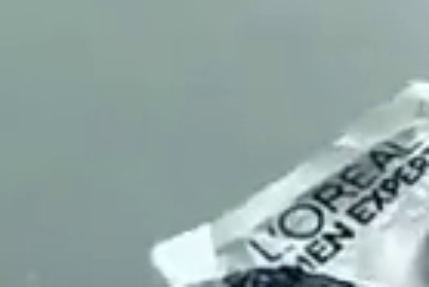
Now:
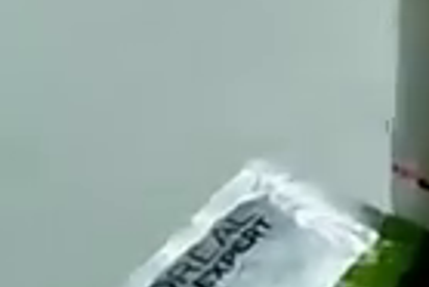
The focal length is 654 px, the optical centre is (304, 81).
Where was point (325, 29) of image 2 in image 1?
out of view
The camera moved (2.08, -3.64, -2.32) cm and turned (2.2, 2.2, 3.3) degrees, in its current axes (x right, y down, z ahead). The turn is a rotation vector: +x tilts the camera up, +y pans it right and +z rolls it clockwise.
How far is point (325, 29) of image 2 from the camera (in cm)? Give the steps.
Match in image 1: out of view, so can't triangulate
Estimated depth ≈ 35.1 cm
